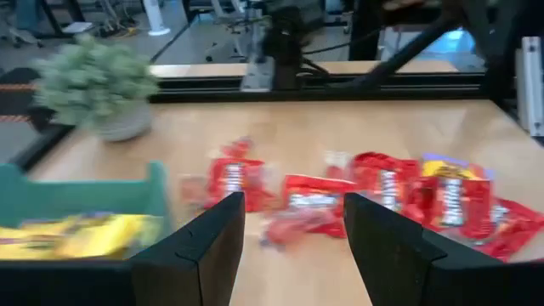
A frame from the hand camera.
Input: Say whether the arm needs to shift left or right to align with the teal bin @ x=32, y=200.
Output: Left.
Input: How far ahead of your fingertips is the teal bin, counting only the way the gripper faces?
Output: About 16.4 centimetres.
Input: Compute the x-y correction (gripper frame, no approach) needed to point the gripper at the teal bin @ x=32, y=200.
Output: Left 27.3 centimetres / down 9.1 centimetres.
